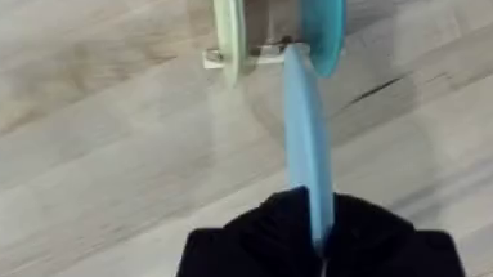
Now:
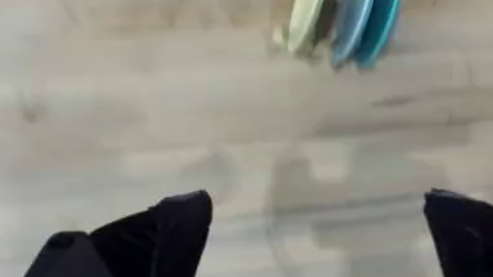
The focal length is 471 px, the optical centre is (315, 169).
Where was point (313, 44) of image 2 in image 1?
[255, 54]
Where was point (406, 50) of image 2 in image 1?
[372, 20]
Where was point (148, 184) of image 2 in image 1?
[136, 274]
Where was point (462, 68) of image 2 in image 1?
[449, 16]
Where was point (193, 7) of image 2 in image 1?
[98, 57]
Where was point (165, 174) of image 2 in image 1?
[149, 257]
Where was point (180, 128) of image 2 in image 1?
[144, 203]
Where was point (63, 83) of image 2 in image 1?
out of view
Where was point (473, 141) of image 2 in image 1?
[483, 100]
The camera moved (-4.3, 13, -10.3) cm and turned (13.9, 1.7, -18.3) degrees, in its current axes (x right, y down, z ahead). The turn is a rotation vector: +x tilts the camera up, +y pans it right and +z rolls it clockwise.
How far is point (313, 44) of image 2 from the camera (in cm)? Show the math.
Match in image 1: (255, 54)
Lens distortion: small
Corrected for the turn = (255, 54) rotated by (-13.9, -1.7, 18.3) degrees = (263, 154)
Shift in y = 154 − 44 = 110 px
Pixels from centre = 154 − 169 = -15 px
Depth = (focal length × move down − pixels from centre × move ahead) ÷ shift = (471 × 13 − (-15) × (-10.3)) ÷ 110 = (6123 − 154.5) ÷ 110 = 5968.5 ÷ 110 = 54.3 cm
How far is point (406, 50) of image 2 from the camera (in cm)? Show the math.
Match in image 1: (372, 20)
Lens distortion: small
Corrected for the turn = (372, 20) rotated by (-13.9, -1.7, 18.3) degrees = (380, 159)
Shift in y = 159 − 50 = 109 px
Pixels from centre = 159 − 169 = -10 px
Depth = (focal length × move down − pixels from centre × move ahead) ÷ shift = (471 × 13 − (-10) × (-10.3)) ÷ 109 = (6123 − 103) ÷ 109 = 6020 ÷ 109 = 55.2 cm
